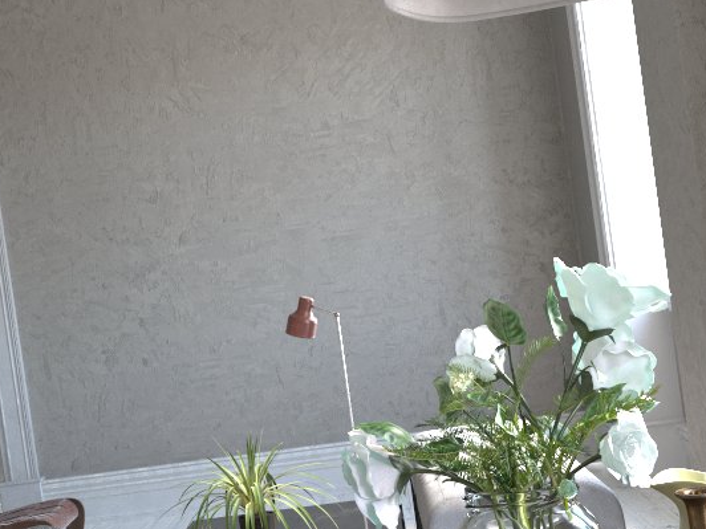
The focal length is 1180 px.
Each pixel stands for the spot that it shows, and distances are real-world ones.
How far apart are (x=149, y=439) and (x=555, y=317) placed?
5.63 m

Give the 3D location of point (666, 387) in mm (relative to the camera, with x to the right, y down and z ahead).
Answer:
(1476, 585, 5616)

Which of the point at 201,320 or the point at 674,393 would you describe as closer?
the point at 674,393

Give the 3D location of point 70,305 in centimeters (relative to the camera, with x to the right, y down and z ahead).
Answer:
(-158, 23, 652)

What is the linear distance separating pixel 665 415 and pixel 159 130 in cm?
308

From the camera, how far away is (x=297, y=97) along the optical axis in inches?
257

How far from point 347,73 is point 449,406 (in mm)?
5585

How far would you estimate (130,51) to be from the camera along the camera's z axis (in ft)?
21.5

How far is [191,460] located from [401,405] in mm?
1213

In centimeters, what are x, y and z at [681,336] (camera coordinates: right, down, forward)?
(105, 23, 383)

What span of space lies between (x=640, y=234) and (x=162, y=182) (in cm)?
259

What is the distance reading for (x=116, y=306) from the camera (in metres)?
6.52

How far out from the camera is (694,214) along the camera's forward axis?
3.51 m

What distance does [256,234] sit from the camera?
6.52 metres

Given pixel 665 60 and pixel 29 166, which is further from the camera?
pixel 29 166

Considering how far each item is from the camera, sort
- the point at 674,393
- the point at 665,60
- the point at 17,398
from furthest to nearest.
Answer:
the point at 17,398
the point at 674,393
the point at 665,60

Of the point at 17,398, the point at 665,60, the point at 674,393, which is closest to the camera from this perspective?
the point at 665,60

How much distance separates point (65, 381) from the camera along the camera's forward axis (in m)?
6.52

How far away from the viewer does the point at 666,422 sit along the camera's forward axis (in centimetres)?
559

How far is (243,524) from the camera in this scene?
4.00 meters

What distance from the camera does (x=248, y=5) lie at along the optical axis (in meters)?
6.54

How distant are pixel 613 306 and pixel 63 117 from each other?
19.2ft

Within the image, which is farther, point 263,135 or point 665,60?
point 263,135
